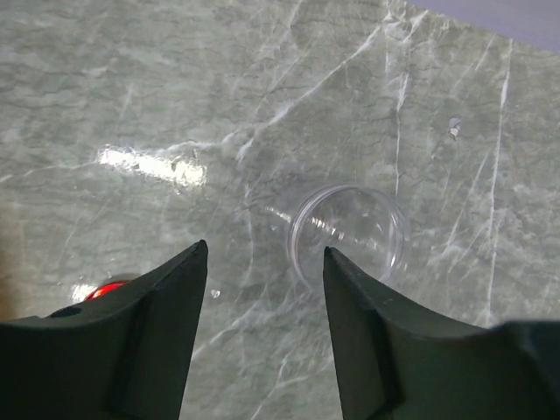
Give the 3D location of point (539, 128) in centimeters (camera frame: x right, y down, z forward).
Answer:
(24.4, -7.9, 31.7)

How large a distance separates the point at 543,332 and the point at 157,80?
27.9 centimetres

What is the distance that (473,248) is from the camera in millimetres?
318

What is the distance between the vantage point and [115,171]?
0.859 ft

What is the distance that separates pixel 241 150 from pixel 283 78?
0.07 meters

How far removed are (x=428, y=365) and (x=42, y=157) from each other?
0.29 meters

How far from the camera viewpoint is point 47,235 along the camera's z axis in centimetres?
25.8

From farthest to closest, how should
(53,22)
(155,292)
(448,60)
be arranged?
(448,60), (53,22), (155,292)

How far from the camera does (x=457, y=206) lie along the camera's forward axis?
1.020ft

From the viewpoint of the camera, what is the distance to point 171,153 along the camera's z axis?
267 mm

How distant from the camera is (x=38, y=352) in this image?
47 millimetres

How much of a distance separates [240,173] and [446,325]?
0.22 m

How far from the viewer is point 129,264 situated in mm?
270

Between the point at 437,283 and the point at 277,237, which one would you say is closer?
the point at 277,237

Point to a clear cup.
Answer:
(350, 234)

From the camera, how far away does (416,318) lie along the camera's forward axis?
0.08m

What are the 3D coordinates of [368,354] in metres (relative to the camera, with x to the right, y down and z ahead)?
(0.020, 0.032, 0.077)

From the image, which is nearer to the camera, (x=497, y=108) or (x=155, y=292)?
(x=155, y=292)
